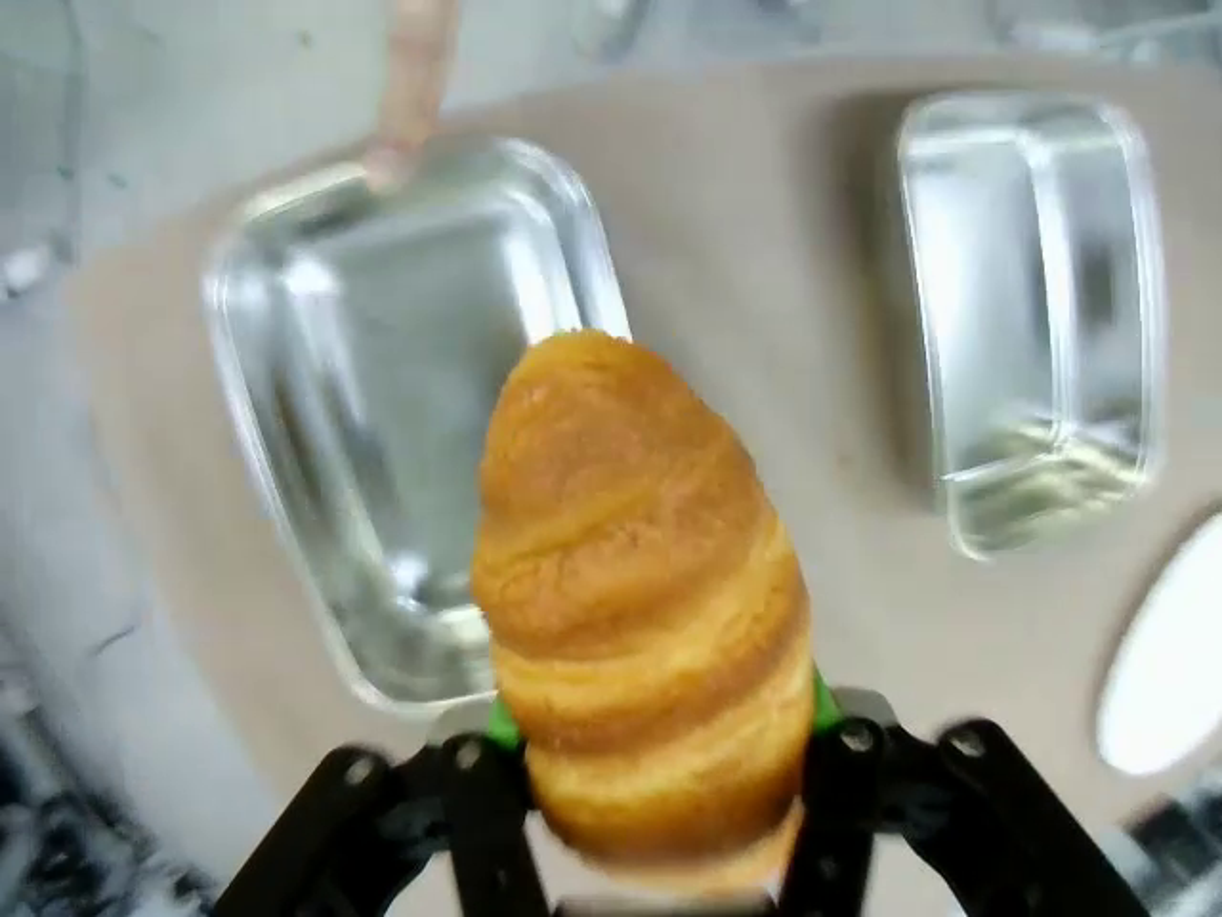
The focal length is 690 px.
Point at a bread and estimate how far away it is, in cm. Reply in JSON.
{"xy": [638, 587], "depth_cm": 9.4}
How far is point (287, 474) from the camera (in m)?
0.227
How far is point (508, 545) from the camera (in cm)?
10.1
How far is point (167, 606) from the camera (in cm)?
27.9
